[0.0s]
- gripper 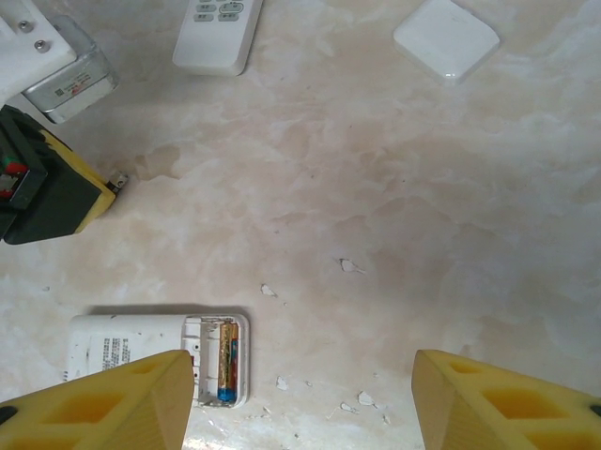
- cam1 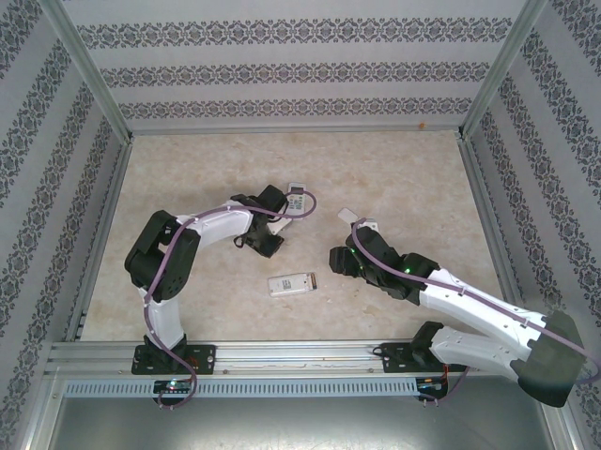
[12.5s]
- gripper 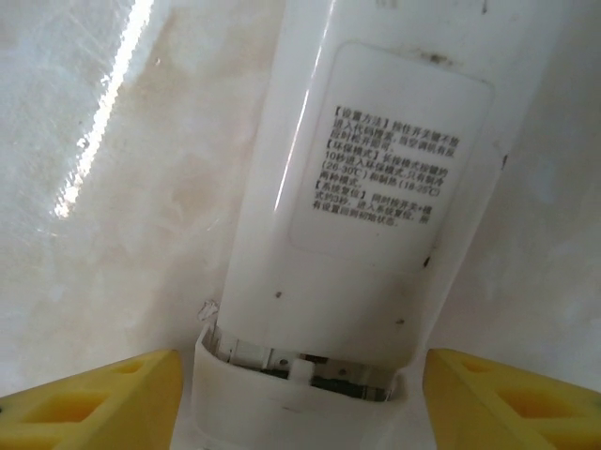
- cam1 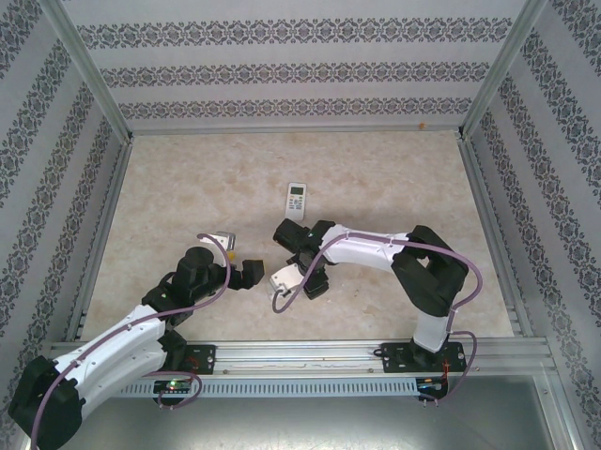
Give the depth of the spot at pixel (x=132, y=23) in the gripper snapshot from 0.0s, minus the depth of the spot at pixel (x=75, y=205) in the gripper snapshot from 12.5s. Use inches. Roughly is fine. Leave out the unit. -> 9
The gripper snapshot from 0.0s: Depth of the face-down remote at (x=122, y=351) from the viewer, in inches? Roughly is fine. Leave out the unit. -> 9
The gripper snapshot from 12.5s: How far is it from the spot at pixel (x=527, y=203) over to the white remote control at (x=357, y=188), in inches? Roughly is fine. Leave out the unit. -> 2
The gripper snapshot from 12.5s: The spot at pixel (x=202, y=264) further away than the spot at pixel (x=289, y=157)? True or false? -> true
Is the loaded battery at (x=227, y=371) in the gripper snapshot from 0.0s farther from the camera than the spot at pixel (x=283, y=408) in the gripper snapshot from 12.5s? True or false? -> true
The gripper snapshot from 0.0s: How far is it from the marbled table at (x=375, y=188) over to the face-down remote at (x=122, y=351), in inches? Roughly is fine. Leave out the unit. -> 7
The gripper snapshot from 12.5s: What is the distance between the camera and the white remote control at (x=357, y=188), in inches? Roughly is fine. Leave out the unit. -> 3
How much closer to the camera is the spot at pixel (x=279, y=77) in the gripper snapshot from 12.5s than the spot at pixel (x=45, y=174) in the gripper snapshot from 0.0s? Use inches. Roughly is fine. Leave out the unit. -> 4
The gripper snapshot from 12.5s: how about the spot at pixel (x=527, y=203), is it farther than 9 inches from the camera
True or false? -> false
